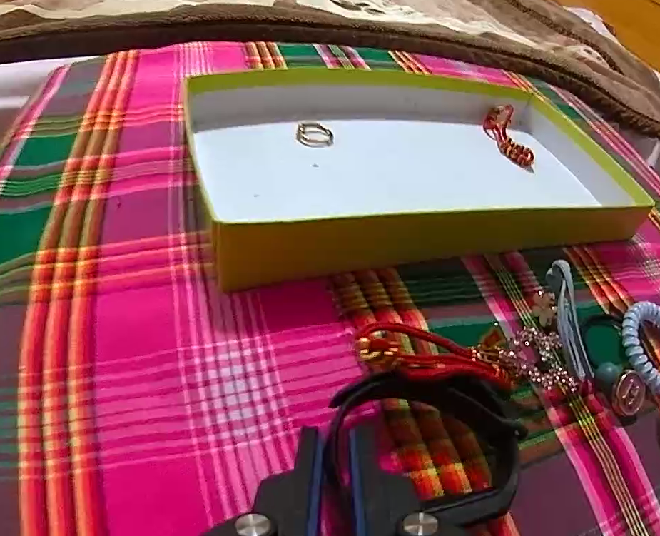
> Less than 69 millimeters from the camera: is that where the plaid cloth at 90,335 is?
no
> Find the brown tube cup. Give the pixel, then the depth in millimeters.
no brown tube cup visible
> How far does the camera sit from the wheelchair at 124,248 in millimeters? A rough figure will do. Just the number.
not in this picture
